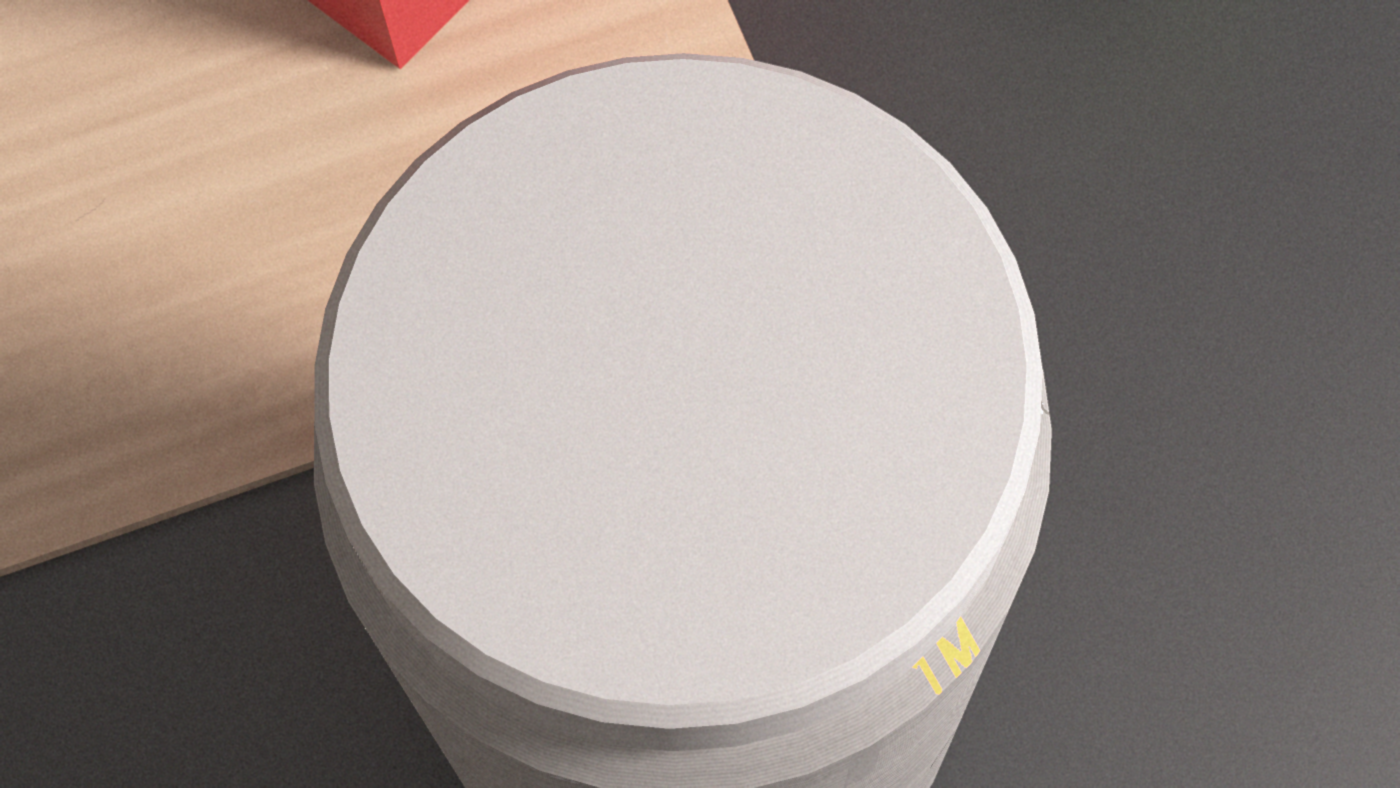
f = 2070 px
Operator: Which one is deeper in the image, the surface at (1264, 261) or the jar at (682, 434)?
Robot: When the jar at (682, 434) and the surface at (1264, 261) are compared by camera distance, the farther is the surface at (1264, 261).
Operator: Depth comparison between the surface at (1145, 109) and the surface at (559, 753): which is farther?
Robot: In terms of distance to the camera, between the surface at (1145, 109) and the surface at (559, 753) the larger belongs to the surface at (1145, 109).
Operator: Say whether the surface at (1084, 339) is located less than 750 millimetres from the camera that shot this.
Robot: Yes
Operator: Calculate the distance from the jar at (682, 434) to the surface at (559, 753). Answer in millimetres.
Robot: The vector from the jar at (682, 434) to the surface at (559, 753) has a length of 38 millimetres.
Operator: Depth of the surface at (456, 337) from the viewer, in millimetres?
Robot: The scene depth at the surface at (456, 337) is 229 millimetres.
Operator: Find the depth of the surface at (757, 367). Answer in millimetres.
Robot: The estimated depth of the surface at (757, 367) from the camera is 227 millimetres.
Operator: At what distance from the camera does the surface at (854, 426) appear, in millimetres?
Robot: The camera sees the surface at (854, 426) at a depth of 224 millimetres.
